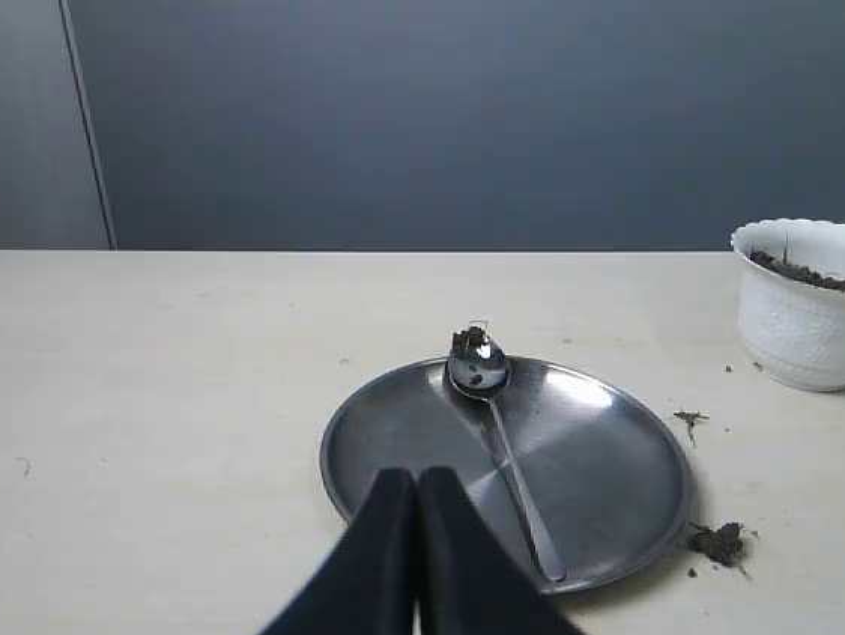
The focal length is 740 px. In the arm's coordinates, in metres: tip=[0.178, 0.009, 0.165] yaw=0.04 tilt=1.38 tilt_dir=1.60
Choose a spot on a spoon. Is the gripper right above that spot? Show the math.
Spoon: pixel (499, 437)
Where the gripper would land: below the image
Error right in the image ≈ 0.062 m
Error up in the image ≈ 0.257 m
Image right, in the arm's axes = (cos(yaw), sin(yaw)) = (cos(0.04), sin(0.04)) = (0.999, 0.040)
Image up, in the arm's axes = (-sin(yaw), cos(yaw)) = (-0.040, 0.999)
Move = error right × image right + error up × image up = 0.062 × (0.999, 0.040) + 0.257 × (-0.040, 0.999) = (0.052, 0.259) m
New position = tip + move = (0.178, 0.009) + (0.052, 0.259) = (0.230, 0.268) m
Length of the move = √(0.052² + 0.259²) = 0.264 m
Lined up (within 0.02 m)? 0.264 ≥ 0.02, so no
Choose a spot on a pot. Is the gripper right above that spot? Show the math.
Pot: pixel (814, 306)
Where the gripper would land: below the image
Error right in the image ≈ 0.251 m
Error up in the image ≈ 0.308 m
Image right, in the arm's axes = (cos(yaw), sin(yaw)) = (cos(0.04), sin(0.04)) = (0.999, 0.040)
Image up, in the arm's axes = (-sin(yaw), cos(yaw)) = (-0.040, 0.999)
Move = error right × image right + error up × image up = 0.251 × (0.999, 0.040) + 0.308 × (-0.040, 0.999) = (0.238, 0.318) m
New position = tip + move = (0.178, 0.009) + (0.238, 0.318) = (0.416, 0.327) m
Length of the move = √(0.238² + 0.318²) = 0.397 m
Lined up (within 0.02 m)? 0.397 ≥ 0.02, so no
